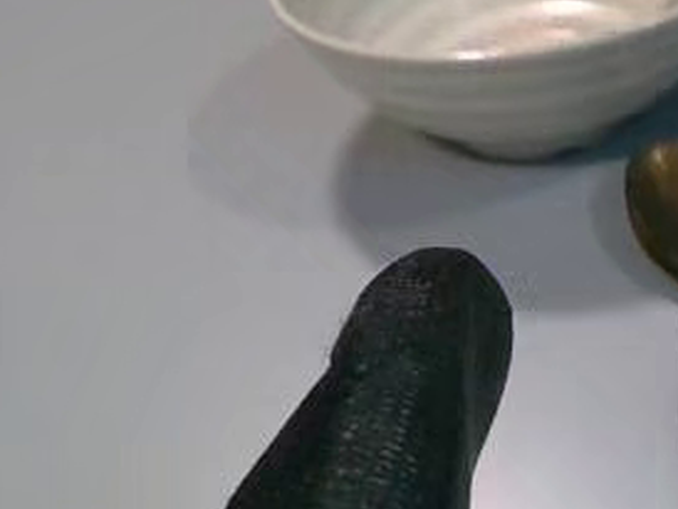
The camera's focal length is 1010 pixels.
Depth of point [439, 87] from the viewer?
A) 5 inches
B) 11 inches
B
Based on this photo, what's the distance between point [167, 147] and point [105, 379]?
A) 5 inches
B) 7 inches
A
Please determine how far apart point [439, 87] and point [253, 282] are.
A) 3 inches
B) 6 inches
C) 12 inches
A
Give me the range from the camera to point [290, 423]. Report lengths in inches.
3 inches.
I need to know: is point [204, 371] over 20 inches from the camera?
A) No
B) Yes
A
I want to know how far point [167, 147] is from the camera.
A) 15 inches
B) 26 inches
A
